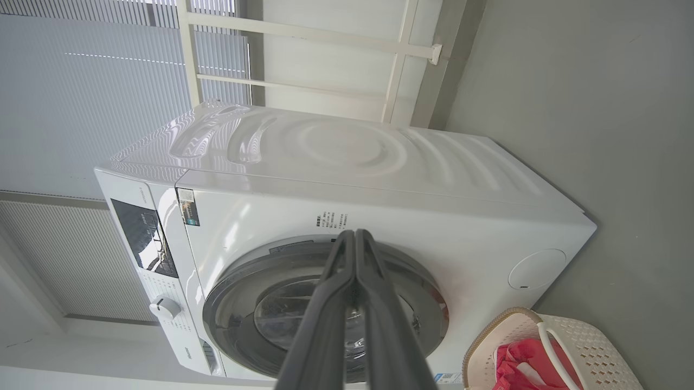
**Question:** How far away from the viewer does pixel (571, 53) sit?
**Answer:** Looks like 55.3 cm.

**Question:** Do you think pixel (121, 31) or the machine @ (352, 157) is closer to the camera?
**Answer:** The machine @ (352, 157) is nearer.

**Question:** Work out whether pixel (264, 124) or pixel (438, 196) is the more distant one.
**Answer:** My answer is pixel (264, 124).

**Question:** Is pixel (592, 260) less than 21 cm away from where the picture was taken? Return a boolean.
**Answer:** False

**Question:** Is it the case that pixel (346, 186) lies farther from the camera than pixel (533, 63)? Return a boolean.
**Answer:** False

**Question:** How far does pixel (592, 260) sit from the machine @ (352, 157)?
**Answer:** Best guess: 49.3 cm.

